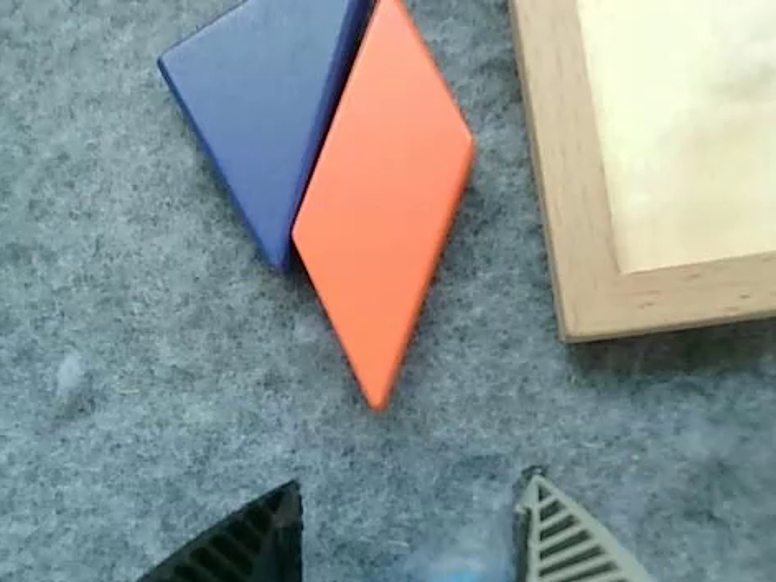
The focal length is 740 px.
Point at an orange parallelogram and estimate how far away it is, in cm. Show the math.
Pixel: (391, 172)
Edges: (311, 176), (449, 226)
Size in pixels = sqrt((449 - 311)**2 + (226 - 176)**2) = 147 px
Actual size ~ 2.5 cm
Depth = focal length * actual size / size in pixels = 740 * 2.5 / 147 = 12.6 cm
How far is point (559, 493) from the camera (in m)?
0.117
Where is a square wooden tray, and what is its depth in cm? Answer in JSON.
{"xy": [692, 122], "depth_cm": 12.4}
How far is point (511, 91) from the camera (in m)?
0.132
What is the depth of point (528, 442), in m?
0.127
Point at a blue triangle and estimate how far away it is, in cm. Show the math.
Pixel: (256, 81)
Edges: (170, 86), (324, 134)
Size in pixels = sqrt((324 - 170)**2 + (134 - 86)**2) = 161 px
Actual size ~ 2.9 cm
Depth = focal length * actual size / size in pixels = 740 * 2.9 / 161 = 13.3 cm
